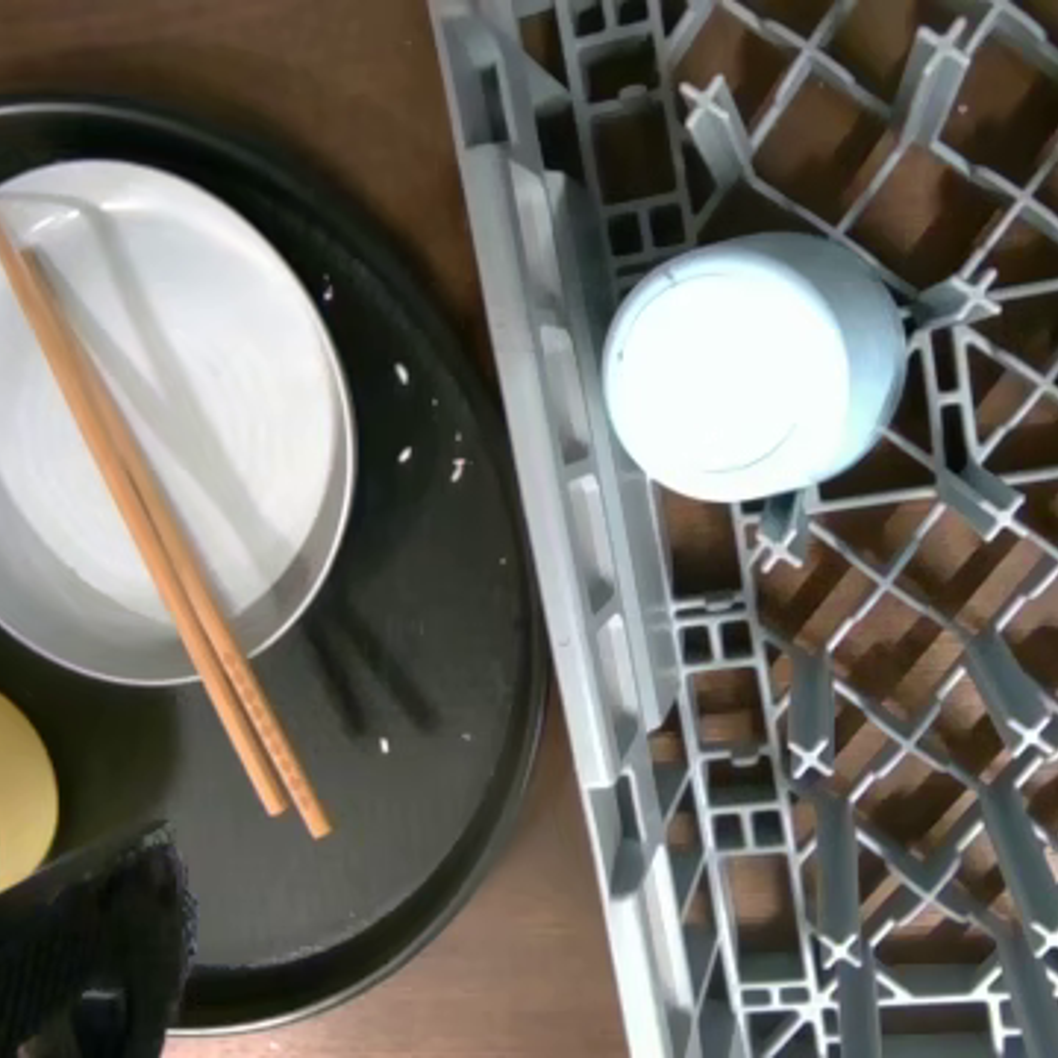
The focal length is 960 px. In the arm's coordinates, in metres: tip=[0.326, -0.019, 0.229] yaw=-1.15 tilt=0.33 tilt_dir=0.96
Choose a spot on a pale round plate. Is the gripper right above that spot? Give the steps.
Pale round plate: pixel (192, 312)
Spot straight below the gripper: (760, 536)
Gap right in the picture ≈ -0.206 m
Gap up in the picture ≈ 0.075 m
Picture right, in the arm's axes = (cos(yaw), sin(yaw)) = (cos(-1.15), sin(-1.15)) = (0.408, -0.913)
Picture up, in the arm's axes = (-sin(yaw), cos(yaw)) = (0.913, 0.408)
Move = gap right × picture right + gap up × picture up = -0.206 × (0.408, -0.913) + 0.075 × (0.913, 0.408) = (-0.016, 0.219) m
New position = tip + move = (0.326, -0.019) + (-0.016, 0.219) = (0.310, 0.200) m
Distance to move = √((-0.016)² + 0.219²) = 0.220 m
Lined up (within 0.02 m)? 0.220 ≥ 0.02, so no
